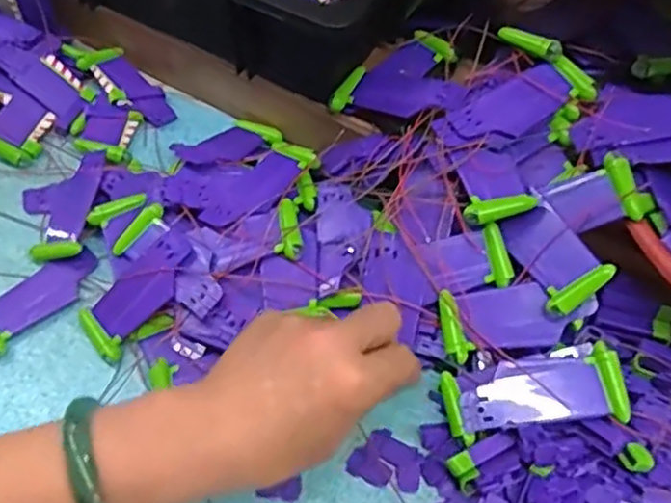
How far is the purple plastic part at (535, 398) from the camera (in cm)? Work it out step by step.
Endpoints: (460, 401), (602, 384)
Real span ≈ 8.1 cm
Span in pixels = √((602 - 460)² + (401 - 384)²) = 143 px
Focal length ≈ 680 px
Depth = focal length · real span / span in pixels = 680 · 8.1 / 143 = 38.5 cm
